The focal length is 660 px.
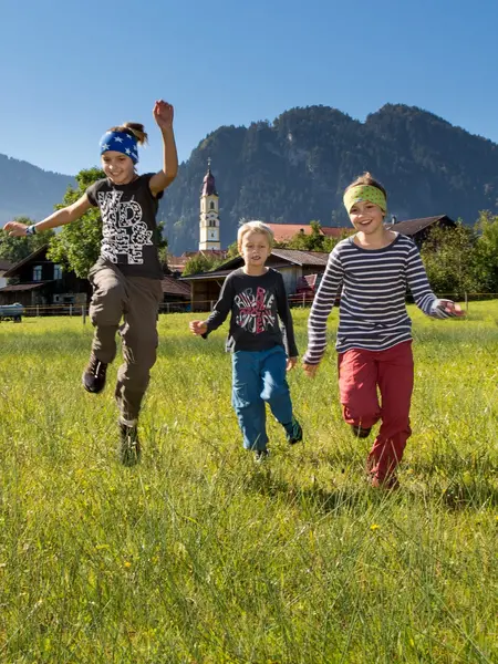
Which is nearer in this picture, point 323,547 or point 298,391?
point 323,547

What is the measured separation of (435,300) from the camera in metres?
3.81

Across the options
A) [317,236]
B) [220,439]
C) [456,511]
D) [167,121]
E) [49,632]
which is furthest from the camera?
[317,236]

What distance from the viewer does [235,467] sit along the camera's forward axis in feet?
13.1

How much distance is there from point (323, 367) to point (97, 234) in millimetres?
52186

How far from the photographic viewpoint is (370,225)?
408cm

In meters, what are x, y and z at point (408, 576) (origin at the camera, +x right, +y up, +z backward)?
(0.52, -0.79, -2.14)

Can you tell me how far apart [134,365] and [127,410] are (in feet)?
1.04

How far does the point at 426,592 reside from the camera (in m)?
1.92

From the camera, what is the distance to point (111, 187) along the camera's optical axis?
4445 mm

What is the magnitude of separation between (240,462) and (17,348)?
34.9 feet

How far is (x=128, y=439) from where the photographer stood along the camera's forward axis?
387 centimetres

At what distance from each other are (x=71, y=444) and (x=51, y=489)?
1208 millimetres

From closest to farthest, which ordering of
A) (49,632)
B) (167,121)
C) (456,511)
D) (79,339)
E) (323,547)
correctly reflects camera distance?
(49,632)
(323,547)
(456,511)
(167,121)
(79,339)

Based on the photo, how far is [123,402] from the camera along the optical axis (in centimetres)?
445

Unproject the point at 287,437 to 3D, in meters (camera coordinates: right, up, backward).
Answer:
(0.28, -0.78, -4.86)

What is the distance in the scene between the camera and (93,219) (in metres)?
59.2

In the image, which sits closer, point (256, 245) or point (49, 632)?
point (49, 632)

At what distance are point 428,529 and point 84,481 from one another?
181cm

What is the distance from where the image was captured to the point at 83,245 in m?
60.0

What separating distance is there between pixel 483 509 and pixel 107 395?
15.8 ft

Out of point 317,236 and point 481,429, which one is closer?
point 481,429

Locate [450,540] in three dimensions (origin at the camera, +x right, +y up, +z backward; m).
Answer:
(0.83, -0.86, -2.71)
